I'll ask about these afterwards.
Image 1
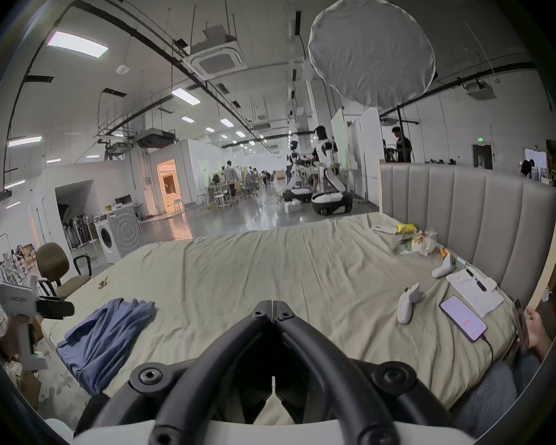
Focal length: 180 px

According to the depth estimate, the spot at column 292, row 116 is 6.8 m from the camera.
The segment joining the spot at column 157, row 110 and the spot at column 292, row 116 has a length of 5.7 m.
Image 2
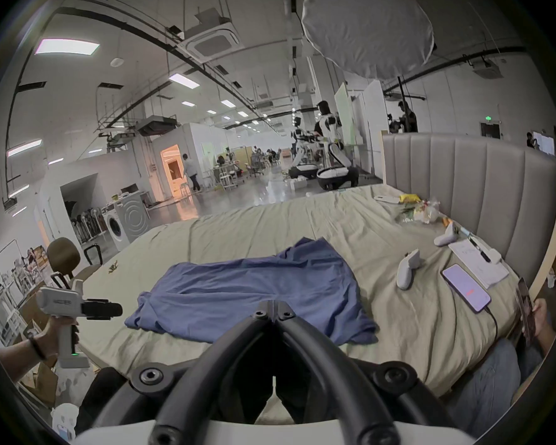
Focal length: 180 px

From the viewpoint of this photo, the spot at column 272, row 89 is 6.3 m away.
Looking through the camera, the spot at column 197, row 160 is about 6.5 m away.
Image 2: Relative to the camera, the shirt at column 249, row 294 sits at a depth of 0.4 m.
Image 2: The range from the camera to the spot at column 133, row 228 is 2.2 m.
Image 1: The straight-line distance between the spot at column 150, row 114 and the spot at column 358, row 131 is 7.6 m.
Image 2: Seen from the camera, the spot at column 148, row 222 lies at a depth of 2.5 m.
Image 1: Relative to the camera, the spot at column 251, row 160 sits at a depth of 7.0 m.
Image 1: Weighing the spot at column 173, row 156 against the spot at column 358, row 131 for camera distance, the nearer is the spot at column 358, row 131.
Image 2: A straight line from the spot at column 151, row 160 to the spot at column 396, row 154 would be 8.6 m long.
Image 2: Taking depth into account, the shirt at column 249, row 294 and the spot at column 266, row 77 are 8.3 m apart.
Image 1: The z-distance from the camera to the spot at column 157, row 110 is 5.2 m.
